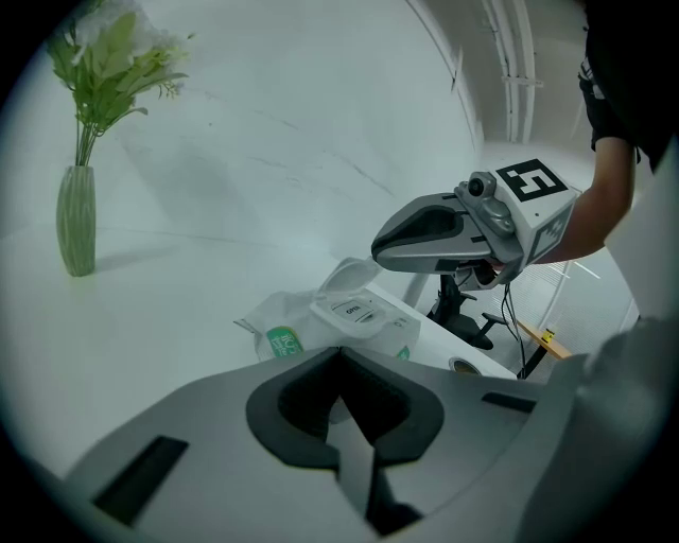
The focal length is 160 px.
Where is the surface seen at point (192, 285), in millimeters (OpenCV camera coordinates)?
(-203, 19, 172)

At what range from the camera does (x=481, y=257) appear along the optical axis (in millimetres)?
115

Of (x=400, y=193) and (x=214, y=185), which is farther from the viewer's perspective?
(x=400, y=193)

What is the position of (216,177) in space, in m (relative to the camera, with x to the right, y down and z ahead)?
(-0.296, -0.224, 0.291)

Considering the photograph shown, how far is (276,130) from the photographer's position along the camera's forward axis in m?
0.323

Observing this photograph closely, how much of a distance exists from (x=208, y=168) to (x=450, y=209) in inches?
18.70

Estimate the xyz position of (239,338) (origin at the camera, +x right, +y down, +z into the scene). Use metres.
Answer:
(-0.102, 0.067, 0.138)

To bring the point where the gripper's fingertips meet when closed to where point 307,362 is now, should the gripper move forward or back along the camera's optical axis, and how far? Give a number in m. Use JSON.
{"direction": "back", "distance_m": 0.026}

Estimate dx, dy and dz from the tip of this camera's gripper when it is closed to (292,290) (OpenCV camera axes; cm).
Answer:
(-9.4, -2.1, 16.4)

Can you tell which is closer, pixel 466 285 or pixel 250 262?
pixel 466 285

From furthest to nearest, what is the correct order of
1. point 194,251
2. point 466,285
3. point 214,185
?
1. point 214,185
2. point 194,251
3. point 466,285

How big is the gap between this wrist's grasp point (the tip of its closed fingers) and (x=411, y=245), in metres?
0.095

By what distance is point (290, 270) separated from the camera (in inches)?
13.65

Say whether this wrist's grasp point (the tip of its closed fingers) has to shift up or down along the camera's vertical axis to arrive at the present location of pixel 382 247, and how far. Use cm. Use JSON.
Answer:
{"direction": "up", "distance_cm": 7.6}

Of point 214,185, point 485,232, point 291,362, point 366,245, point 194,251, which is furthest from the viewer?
point 366,245

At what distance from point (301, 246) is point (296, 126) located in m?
0.368

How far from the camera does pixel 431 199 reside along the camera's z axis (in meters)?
0.157

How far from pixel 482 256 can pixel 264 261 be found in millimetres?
375

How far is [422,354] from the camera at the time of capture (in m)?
0.229

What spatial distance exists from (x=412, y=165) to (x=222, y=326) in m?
1.005

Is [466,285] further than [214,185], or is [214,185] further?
[214,185]

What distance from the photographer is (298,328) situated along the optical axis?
0.135m

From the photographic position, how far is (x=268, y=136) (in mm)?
319

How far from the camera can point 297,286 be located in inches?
11.53

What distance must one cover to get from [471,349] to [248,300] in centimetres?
45.4

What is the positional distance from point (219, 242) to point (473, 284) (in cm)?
50.4

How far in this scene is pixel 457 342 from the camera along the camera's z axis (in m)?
0.303
